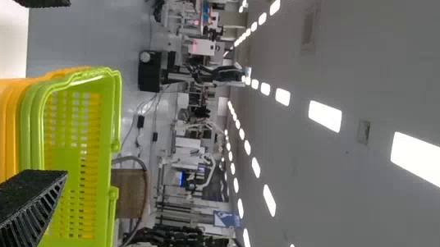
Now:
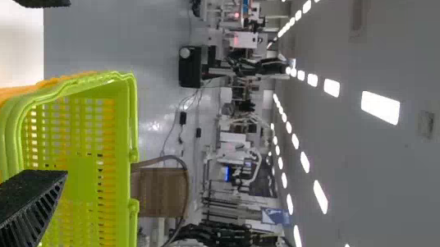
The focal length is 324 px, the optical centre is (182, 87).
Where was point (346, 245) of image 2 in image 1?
[291, 246]
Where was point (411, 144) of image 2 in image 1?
[351, 150]
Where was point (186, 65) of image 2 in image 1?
[146, 69]
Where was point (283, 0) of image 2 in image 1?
[240, 11]
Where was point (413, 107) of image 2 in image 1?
[353, 116]
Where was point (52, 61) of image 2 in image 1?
hidden
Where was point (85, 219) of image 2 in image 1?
[66, 206]
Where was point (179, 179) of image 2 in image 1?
[138, 180]
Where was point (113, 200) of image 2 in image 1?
[94, 188]
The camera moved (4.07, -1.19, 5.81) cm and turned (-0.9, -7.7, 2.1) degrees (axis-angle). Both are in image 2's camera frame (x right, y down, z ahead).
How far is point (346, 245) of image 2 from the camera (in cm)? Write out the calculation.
In image 1: (291, 246)
Lens distortion: small
With the camera's turn undone = (291, 246) rotated by (0.9, 7.7, -2.1) degrees = (347, 244)
Shift in x = 347 - 346 = 1 px, too small to triangulate
Depth ~ 488.3 cm
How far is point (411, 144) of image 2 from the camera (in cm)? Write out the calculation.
In image 1: (351, 150)
Lens distortion: small
With the camera's turn undone = (351, 150) rotated by (0.9, 7.7, -2.1) degrees = (413, 142)
Shift in x = 413 - 411 = 2 px, too small to triangulate
Depth ~ 329.3 cm
